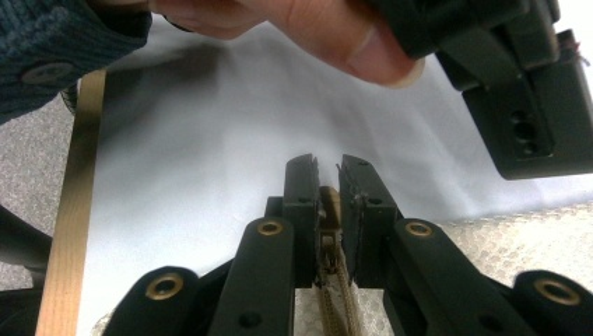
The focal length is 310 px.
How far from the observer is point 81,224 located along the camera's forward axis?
13.7cm

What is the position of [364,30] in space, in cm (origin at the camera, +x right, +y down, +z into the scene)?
(1.5, -2.9, 6.5)

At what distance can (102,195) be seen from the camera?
12.5cm

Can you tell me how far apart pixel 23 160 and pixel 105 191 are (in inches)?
37.93

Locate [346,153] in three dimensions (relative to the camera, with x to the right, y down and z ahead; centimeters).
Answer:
(2.2, -0.6, 13.4)

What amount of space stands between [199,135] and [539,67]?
121 millimetres

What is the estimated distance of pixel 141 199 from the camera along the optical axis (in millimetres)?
124

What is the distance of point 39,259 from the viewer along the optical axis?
28.7 centimetres

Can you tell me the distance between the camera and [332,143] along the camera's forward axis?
5.36 inches

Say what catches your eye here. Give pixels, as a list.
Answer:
- zipper tape [336,300]

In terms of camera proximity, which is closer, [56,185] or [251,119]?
[251,119]

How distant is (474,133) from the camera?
139 millimetres

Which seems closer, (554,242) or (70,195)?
(554,242)

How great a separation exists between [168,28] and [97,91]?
0.052 metres

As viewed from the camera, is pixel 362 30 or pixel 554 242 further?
pixel 554 242

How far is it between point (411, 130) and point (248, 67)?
3.40 inches

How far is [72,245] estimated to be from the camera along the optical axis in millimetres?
133

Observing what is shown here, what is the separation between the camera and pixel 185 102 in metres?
0.146
